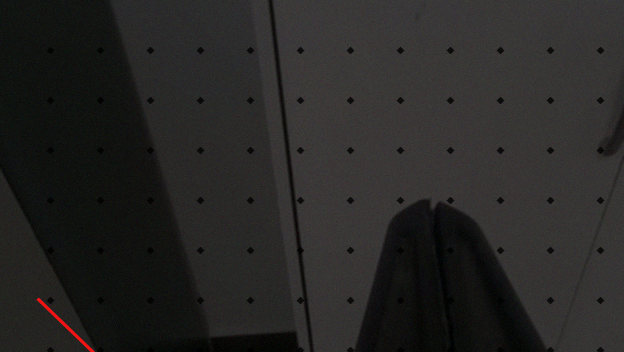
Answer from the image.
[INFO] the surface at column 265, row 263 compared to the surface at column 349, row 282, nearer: surface at column 349, row 282
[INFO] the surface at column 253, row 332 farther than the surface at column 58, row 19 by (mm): 460
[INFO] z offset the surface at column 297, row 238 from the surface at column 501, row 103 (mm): 68
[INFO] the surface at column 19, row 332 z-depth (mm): 557
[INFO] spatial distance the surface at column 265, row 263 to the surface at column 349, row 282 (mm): 361
